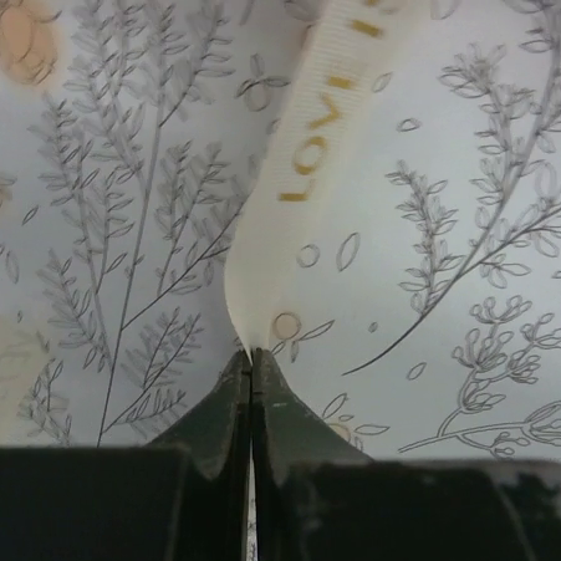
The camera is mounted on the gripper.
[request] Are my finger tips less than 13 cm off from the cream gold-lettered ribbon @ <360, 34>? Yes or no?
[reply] Yes
